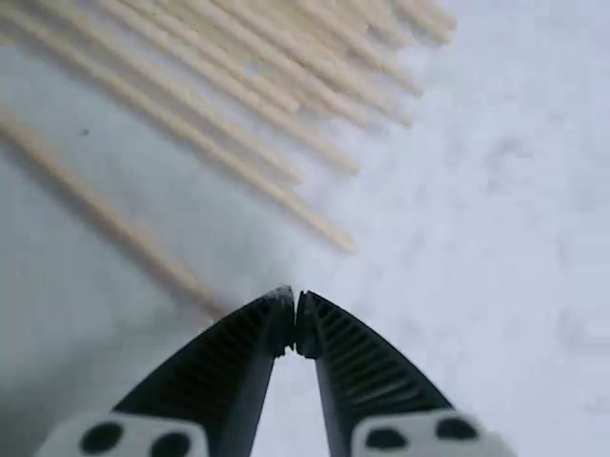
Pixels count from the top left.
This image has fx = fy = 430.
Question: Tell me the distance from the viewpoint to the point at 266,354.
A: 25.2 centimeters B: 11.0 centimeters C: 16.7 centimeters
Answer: B

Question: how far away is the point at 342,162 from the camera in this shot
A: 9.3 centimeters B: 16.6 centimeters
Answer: B

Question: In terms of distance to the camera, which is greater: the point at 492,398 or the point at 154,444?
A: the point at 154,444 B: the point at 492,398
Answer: B

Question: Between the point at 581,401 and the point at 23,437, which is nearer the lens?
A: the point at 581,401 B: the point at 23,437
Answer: B

